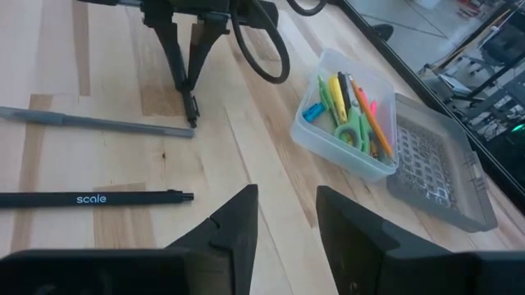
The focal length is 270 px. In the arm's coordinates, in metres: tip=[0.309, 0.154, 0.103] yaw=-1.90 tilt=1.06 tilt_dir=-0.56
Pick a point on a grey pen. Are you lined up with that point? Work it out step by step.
Grey pen: pixel (50, 118)
Where the gripper would land if lowered straight down: (214, 267)
Offset right in the image ≈ -0.153 m
Offset up in the image ≈ 0.103 m
Image right, in the arm's axes = (cos(yaw), sin(yaw)) = (cos(-1.90), sin(-1.90)) = (-0.323, -0.946)
Image up, in the arm's axes = (-sin(yaw), cos(yaw)) = (0.946, -0.323)
Move = offset right × image right + offset up × image up = -0.153 × (-0.323, -0.946) + 0.103 × (0.946, -0.323) = (0.147, 0.111) m
Goal = tip + move = (0.309, 0.154) + (0.147, 0.111) = (0.456, 0.265) m
Length of the move = √(0.147² + 0.111²) = 0.184 m
Lined up (within 0.02 m)? 0.184 ≥ 0.02, so no
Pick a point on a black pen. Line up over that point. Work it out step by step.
Black pen: pixel (13, 200)
Where the gripper would land if lowered straight down: (214, 267)
Offset right in the image ≈ -0.141 m
Offset up in the image ≈ 0.028 m
Image right, in the arm's axes = (cos(yaw), sin(yaw)) = (cos(-1.90), sin(-1.90)) = (-0.323, -0.946)
Image up, in the arm's axes = (-sin(yaw), cos(yaw)) = (0.946, -0.323)
Move = offset right × image right + offset up × image up = -0.141 × (-0.323, -0.946) + 0.028 × (0.946, -0.323) = (0.072, 0.124) m
Goal = tip + move = (0.309, 0.154) + (0.072, 0.124) = (0.381, 0.278) m
Length of the move = √(0.072² + 0.124²) = 0.143 m
Lined up already (within 0.02 m)? 0.143 ≥ 0.02, so no
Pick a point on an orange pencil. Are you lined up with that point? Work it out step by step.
Orange pencil: pixel (365, 107)
Where the gripper would land if lowered straight down: (214, 267)
Offset right in the image ≈ 0.187 m
Offset up in the image ≈ 0.226 m
Image right, in the arm's axes = (cos(yaw), sin(yaw)) = (cos(-1.90), sin(-1.90)) = (-0.323, -0.946)
Image up, in the arm's axes = (-sin(yaw), cos(yaw)) = (0.946, -0.323)
Move = offset right × image right + offset up × image up = 0.187 × (-0.323, -0.946) + 0.226 × (0.946, -0.323) = (0.153, -0.250) m
Goal = tip + move = (0.309, 0.154) + (0.153, -0.250) = (0.462, -0.096) m
Length of the move = √(0.153² + (-0.250)²) = 0.293 m
Lined up (within 0.02 m)? 0.293 ≥ 0.02, so no
